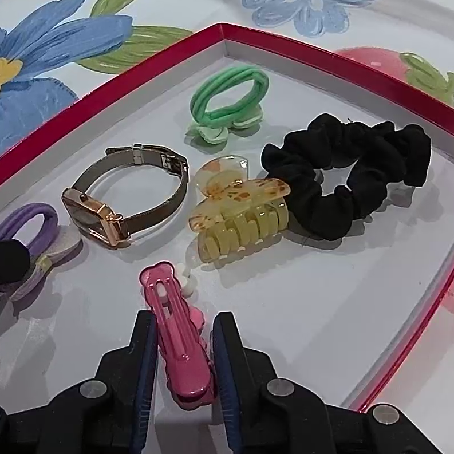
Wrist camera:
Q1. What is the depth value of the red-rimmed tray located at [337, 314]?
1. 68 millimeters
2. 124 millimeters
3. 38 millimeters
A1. 2.

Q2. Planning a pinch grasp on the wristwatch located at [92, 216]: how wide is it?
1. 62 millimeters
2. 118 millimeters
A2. 1.

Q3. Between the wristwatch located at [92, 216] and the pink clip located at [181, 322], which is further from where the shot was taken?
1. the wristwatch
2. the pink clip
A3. 1.

